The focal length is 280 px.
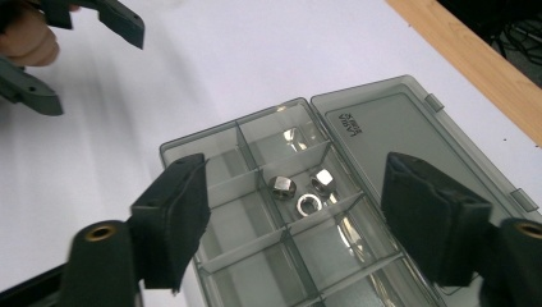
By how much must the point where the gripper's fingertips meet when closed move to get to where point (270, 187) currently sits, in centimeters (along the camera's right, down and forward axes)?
(-0.9, 2.3, 12.7)

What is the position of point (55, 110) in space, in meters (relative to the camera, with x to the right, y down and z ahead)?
(-0.131, -0.026, 0.167)

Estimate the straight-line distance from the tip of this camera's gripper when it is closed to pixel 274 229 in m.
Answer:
0.13

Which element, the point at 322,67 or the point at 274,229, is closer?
the point at 274,229

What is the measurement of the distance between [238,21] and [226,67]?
80mm

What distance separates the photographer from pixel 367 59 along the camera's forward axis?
0.33 metres

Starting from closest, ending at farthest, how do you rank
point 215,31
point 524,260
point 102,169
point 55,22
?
point 524,260
point 55,22
point 102,169
point 215,31

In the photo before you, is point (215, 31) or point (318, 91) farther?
point (215, 31)

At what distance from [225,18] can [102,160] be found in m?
0.23

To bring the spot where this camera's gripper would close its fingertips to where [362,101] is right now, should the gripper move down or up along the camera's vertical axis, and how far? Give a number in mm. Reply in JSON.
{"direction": "up", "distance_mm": 59}

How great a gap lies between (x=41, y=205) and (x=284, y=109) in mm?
223

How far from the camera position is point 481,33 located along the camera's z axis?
1281 millimetres

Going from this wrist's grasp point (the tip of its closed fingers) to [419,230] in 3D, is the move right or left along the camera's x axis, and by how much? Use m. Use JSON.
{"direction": "right", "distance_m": 0.033}

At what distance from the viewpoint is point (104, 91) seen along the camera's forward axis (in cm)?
29.2

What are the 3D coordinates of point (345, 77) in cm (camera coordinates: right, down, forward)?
(8.6, -8.7, 31.6)

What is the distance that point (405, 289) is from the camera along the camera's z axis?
21.2 cm

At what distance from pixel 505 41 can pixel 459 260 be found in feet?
5.84

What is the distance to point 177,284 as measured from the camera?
0.07 meters

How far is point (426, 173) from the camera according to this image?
0.08m

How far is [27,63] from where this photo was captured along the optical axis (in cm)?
21.9

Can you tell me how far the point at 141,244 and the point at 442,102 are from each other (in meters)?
0.33

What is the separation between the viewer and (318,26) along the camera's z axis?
35.4 cm

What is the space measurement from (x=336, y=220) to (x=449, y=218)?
17.5cm

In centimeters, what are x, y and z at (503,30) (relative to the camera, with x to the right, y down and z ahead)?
(111.0, -58.9, 131.9)

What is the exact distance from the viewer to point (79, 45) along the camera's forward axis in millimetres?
320

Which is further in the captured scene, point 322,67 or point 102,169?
point 322,67

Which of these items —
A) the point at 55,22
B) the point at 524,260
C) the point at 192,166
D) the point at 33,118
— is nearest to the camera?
the point at 524,260
